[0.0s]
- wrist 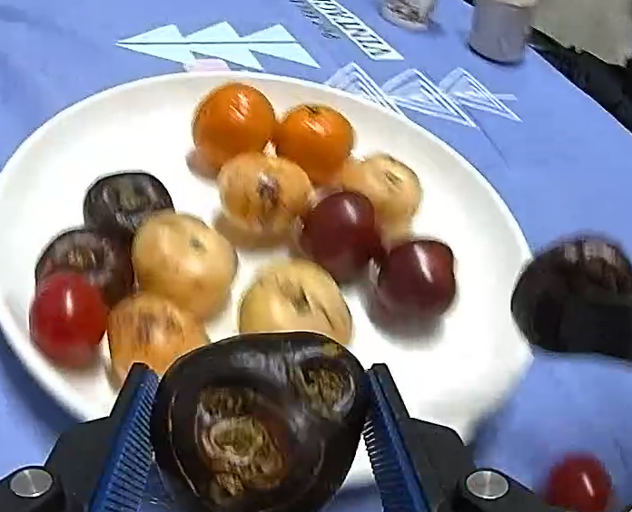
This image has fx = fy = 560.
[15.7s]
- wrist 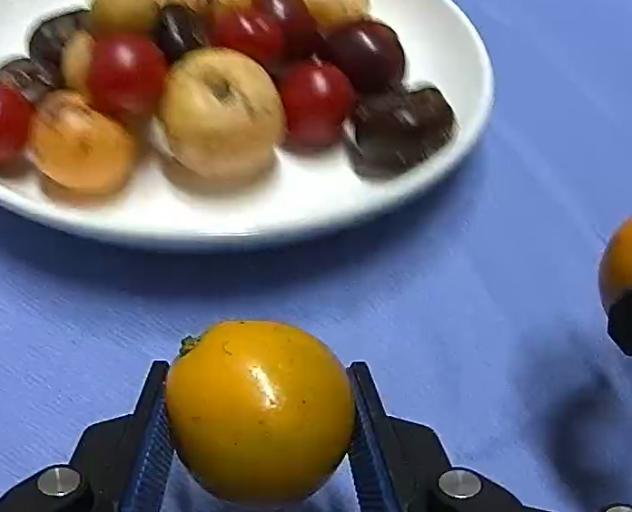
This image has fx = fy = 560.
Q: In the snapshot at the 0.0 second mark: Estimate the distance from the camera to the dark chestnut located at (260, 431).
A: approx. 10.2 cm
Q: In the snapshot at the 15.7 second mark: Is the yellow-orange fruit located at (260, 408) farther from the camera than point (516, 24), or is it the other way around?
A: point (516, 24)
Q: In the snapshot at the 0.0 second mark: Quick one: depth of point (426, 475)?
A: approx. 8.5 cm
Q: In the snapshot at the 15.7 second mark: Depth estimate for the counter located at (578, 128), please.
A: approx. 27.3 cm
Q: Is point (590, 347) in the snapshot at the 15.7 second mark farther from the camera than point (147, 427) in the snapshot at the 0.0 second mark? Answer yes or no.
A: yes
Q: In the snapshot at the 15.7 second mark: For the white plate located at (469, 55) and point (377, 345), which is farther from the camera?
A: the white plate located at (469, 55)
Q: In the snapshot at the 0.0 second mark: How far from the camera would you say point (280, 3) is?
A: approx. 54.8 cm
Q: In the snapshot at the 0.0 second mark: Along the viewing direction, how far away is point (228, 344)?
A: approx. 11.4 cm
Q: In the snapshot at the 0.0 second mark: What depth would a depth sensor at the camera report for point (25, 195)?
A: approx. 23.3 cm
